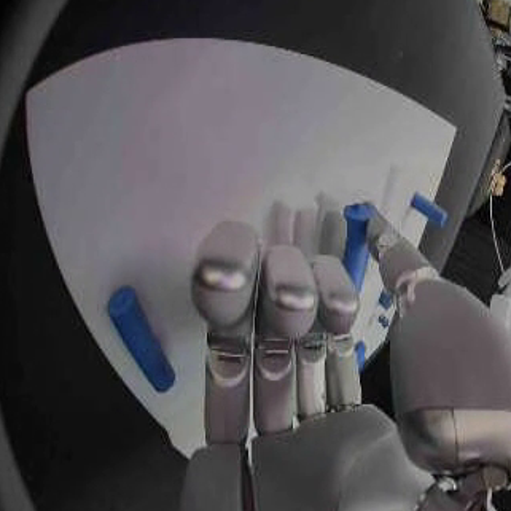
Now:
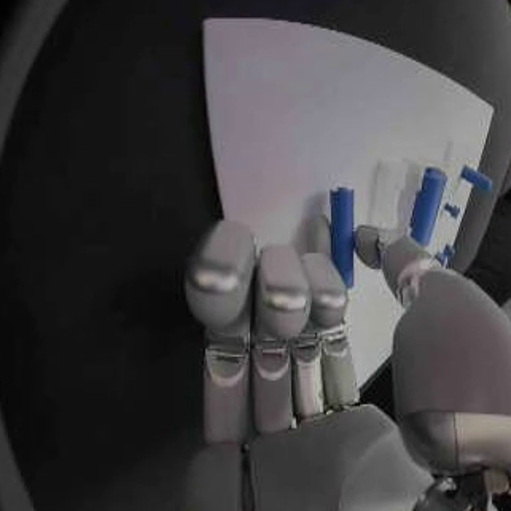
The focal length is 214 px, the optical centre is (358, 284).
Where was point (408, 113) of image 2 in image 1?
[325, 135]
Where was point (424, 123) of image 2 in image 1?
[353, 147]
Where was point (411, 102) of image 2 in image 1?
[330, 121]
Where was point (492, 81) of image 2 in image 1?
[456, 100]
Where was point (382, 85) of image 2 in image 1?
[278, 100]
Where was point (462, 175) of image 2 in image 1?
[411, 205]
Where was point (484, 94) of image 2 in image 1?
[449, 116]
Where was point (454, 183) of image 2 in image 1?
[401, 214]
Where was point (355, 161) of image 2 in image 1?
[241, 206]
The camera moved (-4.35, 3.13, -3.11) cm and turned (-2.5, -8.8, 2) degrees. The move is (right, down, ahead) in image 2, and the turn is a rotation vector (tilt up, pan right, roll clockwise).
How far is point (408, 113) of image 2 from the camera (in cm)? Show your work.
Same point in image 1: (325, 135)
Lens distortion: too large to triangulate
Estimated depth ≈ 14.5 cm
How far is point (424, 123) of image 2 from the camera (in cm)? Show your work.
Same point in image 1: (353, 147)
Lens distortion: too large to triangulate
Estimated depth ≈ 16.3 cm
